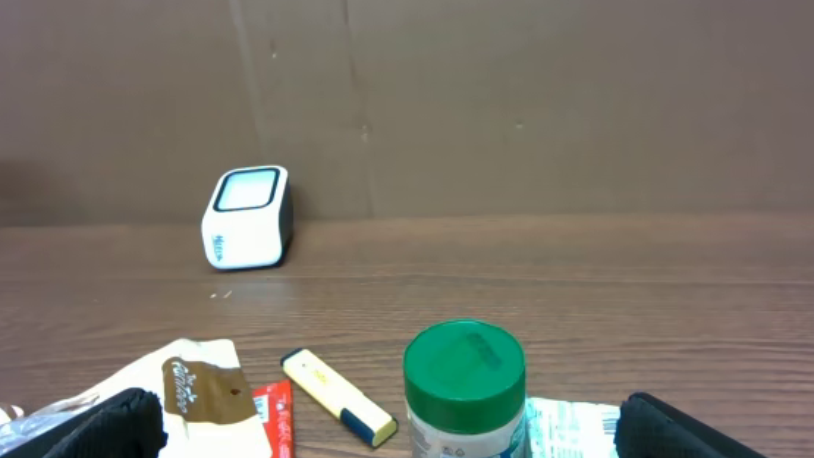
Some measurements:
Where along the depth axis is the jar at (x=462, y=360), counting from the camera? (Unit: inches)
Maybe 9.9 inches.

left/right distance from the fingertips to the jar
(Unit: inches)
For the jar: 1.4 inches right.

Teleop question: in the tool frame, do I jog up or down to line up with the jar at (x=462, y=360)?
It's down.

